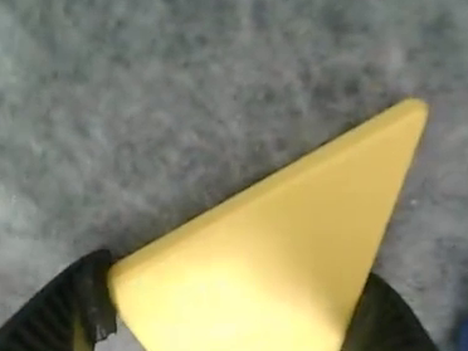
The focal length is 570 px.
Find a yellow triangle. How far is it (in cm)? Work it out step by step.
Location: (238, 301)
Edge pixels: (172, 232), (354, 301)
Size in pixels = √((354 − 172)² + (301 − 232)²) = 195 px
True size ≈ 3.6 cm
Distance = focal length × true size / size in pixels = 570 × 3.6 / 195 = 10.5 cm
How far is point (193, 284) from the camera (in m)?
0.112
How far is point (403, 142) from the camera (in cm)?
9.6
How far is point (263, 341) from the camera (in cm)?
11.5
